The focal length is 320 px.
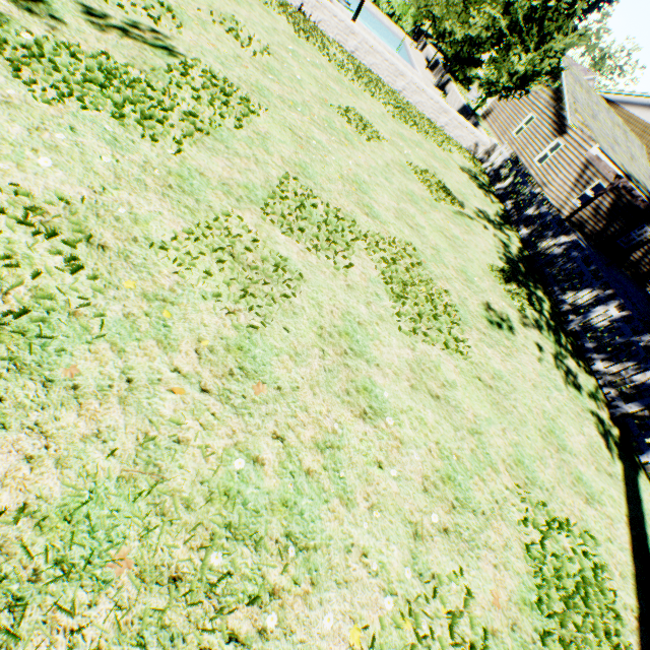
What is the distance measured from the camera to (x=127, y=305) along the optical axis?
270cm

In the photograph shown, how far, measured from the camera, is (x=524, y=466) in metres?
4.38

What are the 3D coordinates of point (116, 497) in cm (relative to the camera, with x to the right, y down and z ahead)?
(-129, 106, 200)

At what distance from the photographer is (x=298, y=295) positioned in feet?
12.7

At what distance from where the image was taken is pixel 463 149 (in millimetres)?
15000

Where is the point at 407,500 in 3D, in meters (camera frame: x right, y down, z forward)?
(0.79, 1.68, 3.11)

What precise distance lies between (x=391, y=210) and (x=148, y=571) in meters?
6.63

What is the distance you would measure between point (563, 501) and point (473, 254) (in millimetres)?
5486

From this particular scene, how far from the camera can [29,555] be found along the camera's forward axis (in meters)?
1.67

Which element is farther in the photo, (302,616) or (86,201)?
(86,201)

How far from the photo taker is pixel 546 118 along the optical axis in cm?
2177

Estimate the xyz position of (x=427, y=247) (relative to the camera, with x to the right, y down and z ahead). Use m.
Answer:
(2.10, -1.60, 6.70)

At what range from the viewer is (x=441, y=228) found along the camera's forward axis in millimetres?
7797

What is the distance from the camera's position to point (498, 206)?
1255 cm

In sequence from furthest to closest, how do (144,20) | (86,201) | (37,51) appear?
(144,20)
(37,51)
(86,201)

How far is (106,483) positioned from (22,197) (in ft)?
8.12

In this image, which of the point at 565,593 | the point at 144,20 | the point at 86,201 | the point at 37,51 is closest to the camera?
the point at 86,201

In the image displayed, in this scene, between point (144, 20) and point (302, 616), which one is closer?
point (302, 616)

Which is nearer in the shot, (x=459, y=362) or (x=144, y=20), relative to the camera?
(x=459, y=362)

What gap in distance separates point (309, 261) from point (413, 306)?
5.97 feet

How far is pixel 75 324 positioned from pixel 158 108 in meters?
3.57

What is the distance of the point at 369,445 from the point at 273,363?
1.25 meters

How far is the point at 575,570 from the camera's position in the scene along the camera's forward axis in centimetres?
381
